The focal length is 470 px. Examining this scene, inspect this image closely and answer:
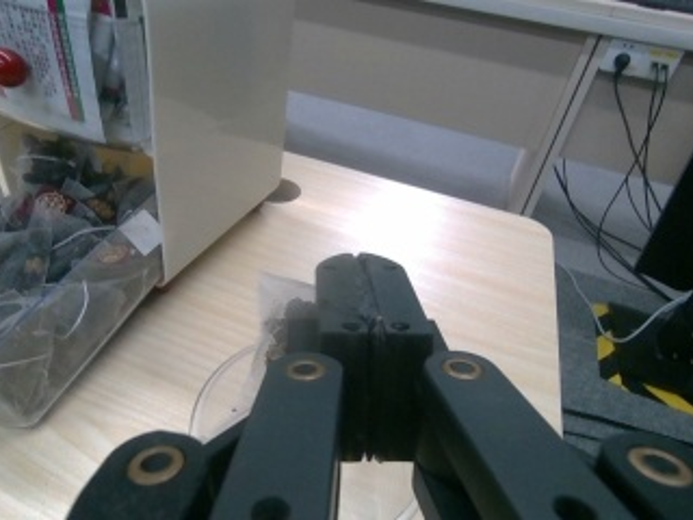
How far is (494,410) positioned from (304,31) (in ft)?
5.358

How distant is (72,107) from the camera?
0.711 feet

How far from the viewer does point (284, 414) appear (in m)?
0.061

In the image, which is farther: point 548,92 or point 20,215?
point 548,92

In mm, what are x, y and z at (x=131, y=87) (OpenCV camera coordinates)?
(-103, -83, 218)

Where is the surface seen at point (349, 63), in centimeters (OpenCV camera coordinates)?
(0.8, -63.2, 151.9)

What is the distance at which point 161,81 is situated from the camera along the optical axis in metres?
0.213

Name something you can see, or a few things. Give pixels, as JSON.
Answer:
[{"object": "small tea bag", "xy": [278, 313]}]

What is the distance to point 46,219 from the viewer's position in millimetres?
246

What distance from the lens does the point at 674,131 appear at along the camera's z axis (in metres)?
1.377

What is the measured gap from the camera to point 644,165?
1.449 meters

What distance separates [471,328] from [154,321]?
0.674ft

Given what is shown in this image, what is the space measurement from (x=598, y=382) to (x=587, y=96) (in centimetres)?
79.7

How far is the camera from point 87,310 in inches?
8.75

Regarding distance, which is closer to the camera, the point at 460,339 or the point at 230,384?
the point at 230,384

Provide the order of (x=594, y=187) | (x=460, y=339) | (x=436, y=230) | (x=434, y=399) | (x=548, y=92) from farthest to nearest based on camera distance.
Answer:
(x=594, y=187) → (x=548, y=92) → (x=436, y=230) → (x=460, y=339) → (x=434, y=399)

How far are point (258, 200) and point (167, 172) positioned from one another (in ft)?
0.418

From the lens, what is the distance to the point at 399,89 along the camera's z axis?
4.994 feet
